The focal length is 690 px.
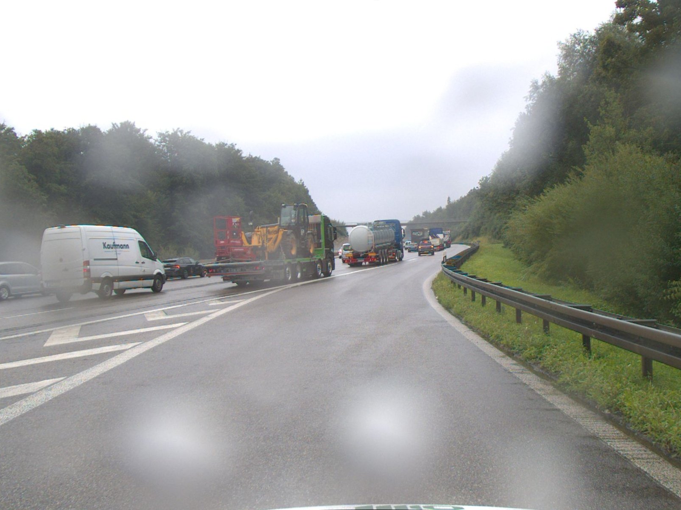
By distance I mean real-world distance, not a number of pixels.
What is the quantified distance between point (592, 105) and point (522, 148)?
529 cm

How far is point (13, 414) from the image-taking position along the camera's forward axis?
262 inches

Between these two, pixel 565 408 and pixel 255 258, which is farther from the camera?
pixel 255 258

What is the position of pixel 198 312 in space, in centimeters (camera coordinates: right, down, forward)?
(-359, 138, 1764)

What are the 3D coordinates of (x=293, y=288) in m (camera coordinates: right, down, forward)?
(-1.81, 1.24, 26.71)

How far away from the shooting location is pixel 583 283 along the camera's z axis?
27169 mm

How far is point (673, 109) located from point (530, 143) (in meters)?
31.3

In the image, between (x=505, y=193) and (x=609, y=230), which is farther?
(x=505, y=193)

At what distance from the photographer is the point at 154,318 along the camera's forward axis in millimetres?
16499

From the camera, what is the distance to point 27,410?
22.2 feet

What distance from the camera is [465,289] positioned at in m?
21.2

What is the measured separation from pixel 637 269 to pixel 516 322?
562 cm

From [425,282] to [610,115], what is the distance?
1506cm

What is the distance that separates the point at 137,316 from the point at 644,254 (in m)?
12.6

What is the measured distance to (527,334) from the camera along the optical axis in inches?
402

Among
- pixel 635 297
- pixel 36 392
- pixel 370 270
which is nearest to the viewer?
pixel 36 392

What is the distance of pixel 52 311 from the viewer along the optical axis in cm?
2074

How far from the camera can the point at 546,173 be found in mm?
48984

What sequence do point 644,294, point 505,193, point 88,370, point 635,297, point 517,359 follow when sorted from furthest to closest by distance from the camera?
point 505,193, point 635,297, point 644,294, point 517,359, point 88,370

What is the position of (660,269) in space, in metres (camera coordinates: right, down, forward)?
(7.70, 0.32, 16.19)

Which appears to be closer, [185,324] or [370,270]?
[185,324]

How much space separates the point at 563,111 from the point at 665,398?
42587mm

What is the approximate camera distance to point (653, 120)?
63.6 feet
